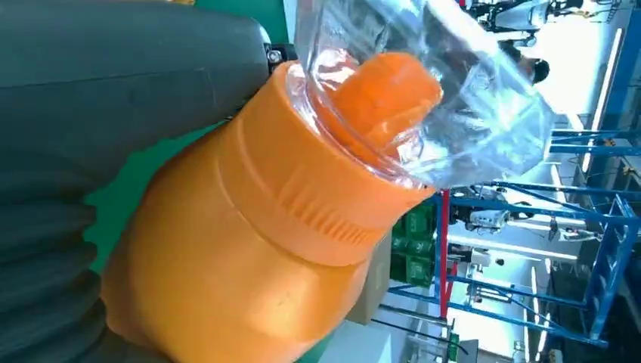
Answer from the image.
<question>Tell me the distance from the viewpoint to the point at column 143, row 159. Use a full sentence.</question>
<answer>From where the picture was taken, the point at column 143, row 159 is about 402 mm away.</answer>
